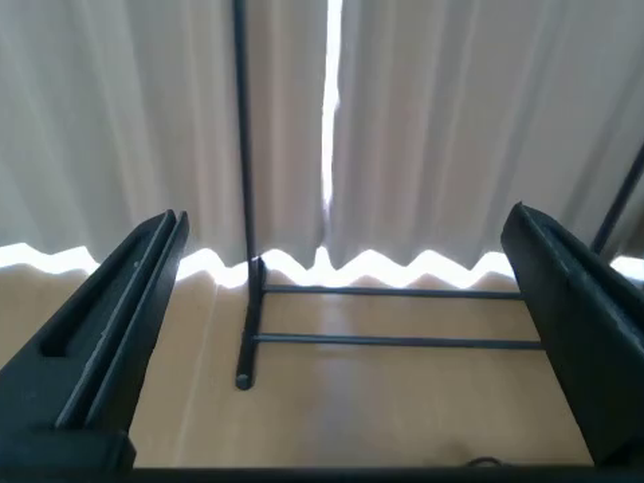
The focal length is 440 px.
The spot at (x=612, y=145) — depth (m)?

1.040 metres

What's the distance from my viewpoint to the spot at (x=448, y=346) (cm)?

104.5 centimetres

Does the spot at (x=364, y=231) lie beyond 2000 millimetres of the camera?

Nope

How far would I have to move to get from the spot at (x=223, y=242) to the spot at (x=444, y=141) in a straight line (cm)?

61.8 centimetres

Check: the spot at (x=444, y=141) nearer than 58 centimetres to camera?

Nope

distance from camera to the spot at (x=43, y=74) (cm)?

92.2 centimetres

